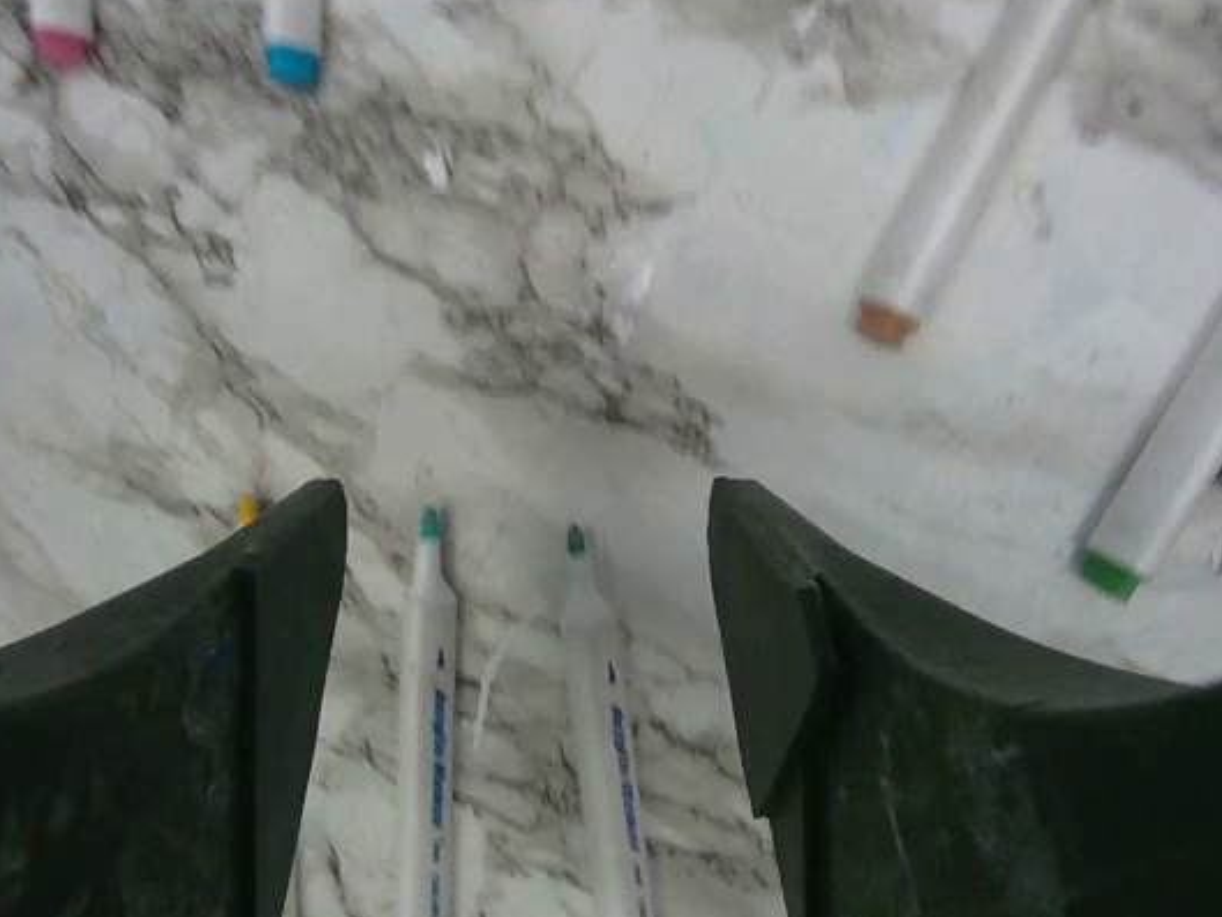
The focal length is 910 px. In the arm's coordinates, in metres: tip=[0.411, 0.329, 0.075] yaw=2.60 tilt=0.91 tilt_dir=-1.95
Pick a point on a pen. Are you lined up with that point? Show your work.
Pen: pixel (590, 620)
Spot straight below the gripper: (585, 467)
Gap right in the picture ≈ 0.001 m
Gap up in the picture ≈ -0.034 m
Picture right, in the arm's axes = (cos(yaw), sin(yaw)) = (cos(2.60), sin(2.60)) = (-0.857, 0.516)
Picture up, in the arm's axes = (-sin(yaw), cos(yaw)) = (-0.516, -0.857)
Move = gap right × picture right + gap up × picture up = 0.001 × (-0.857, 0.516) + (-0.034) × (-0.516, -0.857) = (0.017, 0.030) m
Target = tip + move = (0.411, 0.329) + (0.017, 0.030) = (0.428, 0.359) m
Distance to move = √(0.017² + 0.030²) = 0.034 m
Lined up (within 0.02 m)? 0.034 ≥ 0.02, so no
